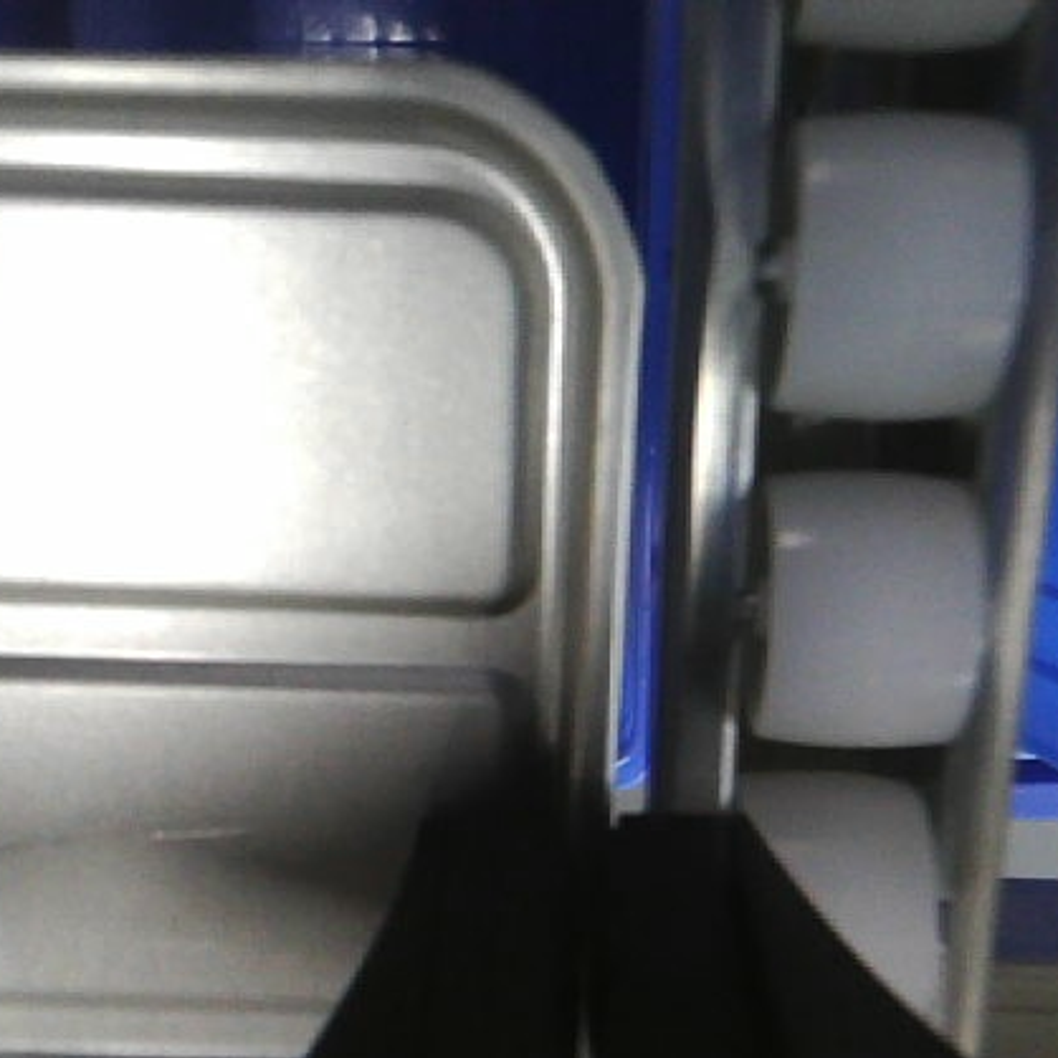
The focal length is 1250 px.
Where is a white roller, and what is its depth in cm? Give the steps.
Position in the image: (909, 259)
Edge pixels: (788, 258), (1026, 277)
Apparent size = sqrt((1026 - 788)**2 + (277 - 258)**2) = 239 px
True size ~ 2.4 cm
Distance = focal length * true size / apparent size = 1250 * 2.4 / 239 = 12.6 cm
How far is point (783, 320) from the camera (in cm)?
13.1
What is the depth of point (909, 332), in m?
0.128
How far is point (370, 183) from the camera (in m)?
0.101
